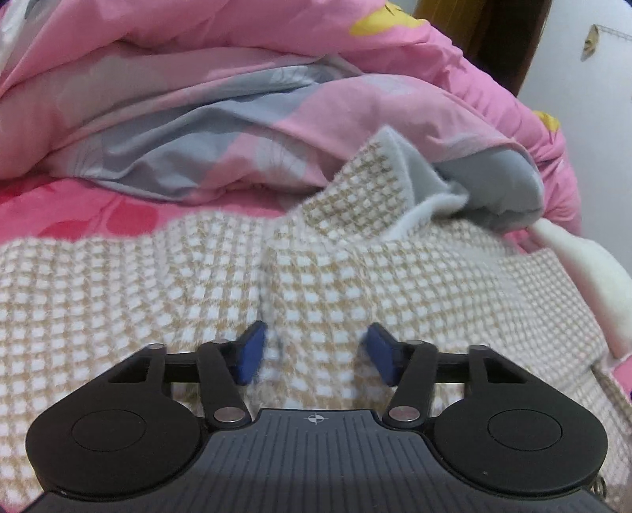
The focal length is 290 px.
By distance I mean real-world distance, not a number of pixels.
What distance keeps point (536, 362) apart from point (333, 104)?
296 millimetres

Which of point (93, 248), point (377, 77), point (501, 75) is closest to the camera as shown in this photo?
point (93, 248)

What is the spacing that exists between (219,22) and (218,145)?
0.374 feet

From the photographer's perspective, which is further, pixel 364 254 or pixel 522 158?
pixel 522 158

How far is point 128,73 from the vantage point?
170 mm

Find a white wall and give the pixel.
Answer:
(592, 90)

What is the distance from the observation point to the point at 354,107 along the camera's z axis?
24.4cm

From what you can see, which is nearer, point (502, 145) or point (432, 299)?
point (432, 299)

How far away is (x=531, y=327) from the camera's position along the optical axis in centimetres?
22.2

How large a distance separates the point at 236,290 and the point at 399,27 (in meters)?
0.328

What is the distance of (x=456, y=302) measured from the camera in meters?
0.204

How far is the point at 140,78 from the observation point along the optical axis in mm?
179

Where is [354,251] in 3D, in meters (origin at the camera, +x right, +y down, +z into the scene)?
(0.025, -0.004, 0.196)

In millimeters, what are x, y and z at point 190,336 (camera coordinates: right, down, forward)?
(-64, 40, 136)

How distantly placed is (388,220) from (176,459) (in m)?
0.247

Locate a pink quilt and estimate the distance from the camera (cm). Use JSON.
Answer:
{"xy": [196, 71], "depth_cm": 20.1}

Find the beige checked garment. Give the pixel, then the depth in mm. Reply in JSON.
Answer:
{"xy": [165, 284], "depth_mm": 156}

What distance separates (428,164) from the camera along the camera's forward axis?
27.7 centimetres

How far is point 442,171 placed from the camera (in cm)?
28.6

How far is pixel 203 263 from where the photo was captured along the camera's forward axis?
17.7 cm
